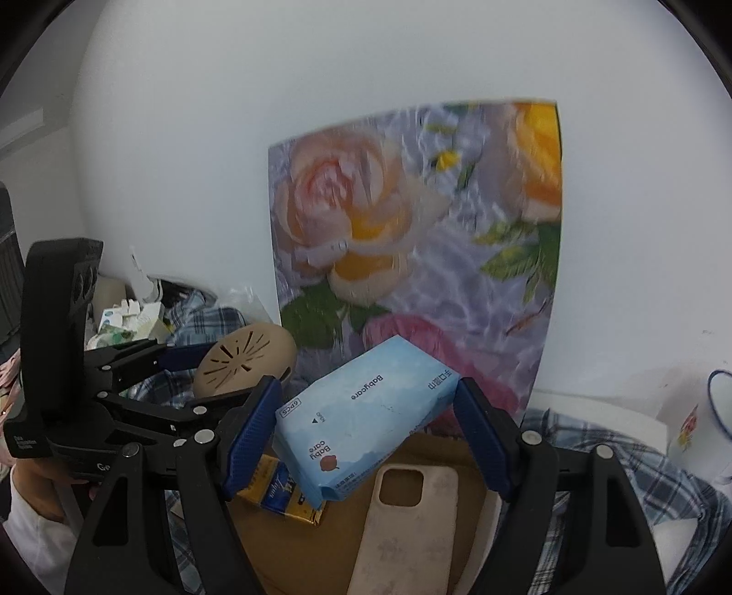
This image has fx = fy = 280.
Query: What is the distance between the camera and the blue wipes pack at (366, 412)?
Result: roughly 10.1 cm
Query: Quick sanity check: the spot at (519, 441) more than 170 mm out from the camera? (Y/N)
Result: N
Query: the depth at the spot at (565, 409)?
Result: roughly 23.7 cm
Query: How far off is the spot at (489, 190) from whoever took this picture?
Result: roughly 17.4 cm
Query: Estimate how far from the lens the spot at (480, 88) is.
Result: roughly 16.3 cm
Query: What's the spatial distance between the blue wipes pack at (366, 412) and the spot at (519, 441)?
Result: roughly 5.6 cm
